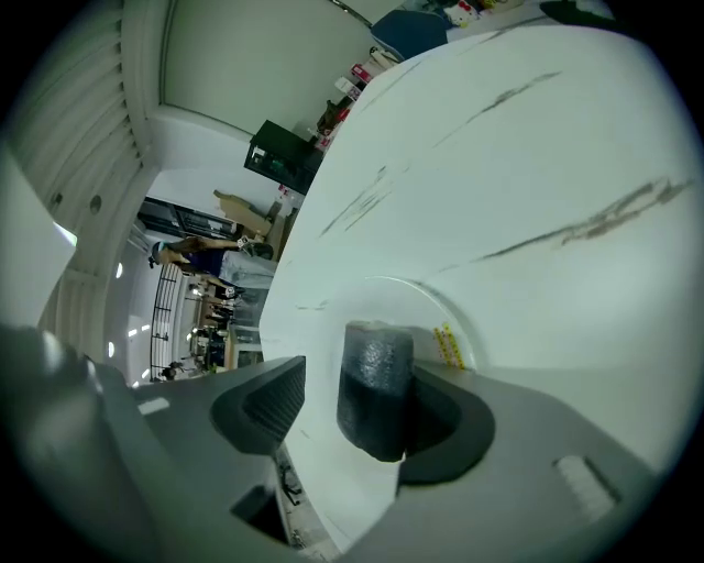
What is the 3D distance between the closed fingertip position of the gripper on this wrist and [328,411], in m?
0.109

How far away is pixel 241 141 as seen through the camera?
1.574 m

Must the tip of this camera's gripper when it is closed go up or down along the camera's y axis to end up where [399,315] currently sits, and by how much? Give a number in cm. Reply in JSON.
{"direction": "up", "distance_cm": 2.7}

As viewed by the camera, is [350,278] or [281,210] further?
[281,210]

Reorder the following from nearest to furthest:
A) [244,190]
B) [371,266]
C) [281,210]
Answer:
[371,266] < [244,190] < [281,210]

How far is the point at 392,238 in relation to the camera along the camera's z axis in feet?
0.459

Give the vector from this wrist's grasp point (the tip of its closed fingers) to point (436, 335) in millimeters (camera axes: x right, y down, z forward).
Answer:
(63, -17, -12)

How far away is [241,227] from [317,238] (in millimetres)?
4655

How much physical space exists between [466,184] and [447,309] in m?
0.090

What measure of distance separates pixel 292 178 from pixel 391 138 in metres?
1.862

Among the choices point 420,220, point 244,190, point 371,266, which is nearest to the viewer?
point 420,220

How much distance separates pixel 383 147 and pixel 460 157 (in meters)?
0.108

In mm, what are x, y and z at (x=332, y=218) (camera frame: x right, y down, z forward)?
(-21, -86, 228)

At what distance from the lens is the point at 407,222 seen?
0.428ft

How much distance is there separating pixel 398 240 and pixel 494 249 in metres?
0.072

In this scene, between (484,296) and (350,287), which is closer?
(484,296)

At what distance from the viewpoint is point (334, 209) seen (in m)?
0.229

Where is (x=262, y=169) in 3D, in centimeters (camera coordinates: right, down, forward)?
(-91.5, -117.3, 149.3)

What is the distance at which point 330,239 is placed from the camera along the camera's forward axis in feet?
0.726

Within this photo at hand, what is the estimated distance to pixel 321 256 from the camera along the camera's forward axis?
0.229 m

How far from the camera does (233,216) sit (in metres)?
3.148

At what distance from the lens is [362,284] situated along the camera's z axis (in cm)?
15.6

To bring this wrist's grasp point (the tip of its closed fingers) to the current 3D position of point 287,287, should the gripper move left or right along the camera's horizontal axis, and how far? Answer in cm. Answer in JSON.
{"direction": "left", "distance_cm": 10.8}

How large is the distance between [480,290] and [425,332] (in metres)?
0.043

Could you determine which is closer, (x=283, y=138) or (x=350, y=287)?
(x=350, y=287)

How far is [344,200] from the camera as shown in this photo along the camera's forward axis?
21.4 cm

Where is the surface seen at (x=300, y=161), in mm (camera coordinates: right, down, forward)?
(-476, -1204, 1465)
